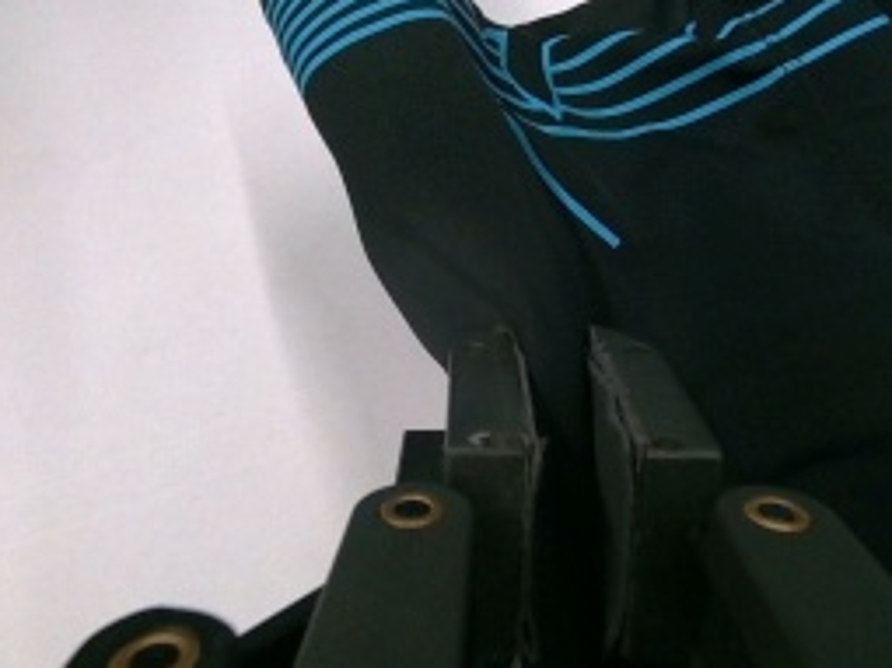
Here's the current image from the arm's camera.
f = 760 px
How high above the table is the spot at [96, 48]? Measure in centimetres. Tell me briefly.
It's 0.0 centimeters up.
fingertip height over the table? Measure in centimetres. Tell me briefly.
I'd estimate 4.3 centimeters.
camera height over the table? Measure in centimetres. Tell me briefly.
The camera is at 14.6 centimeters.
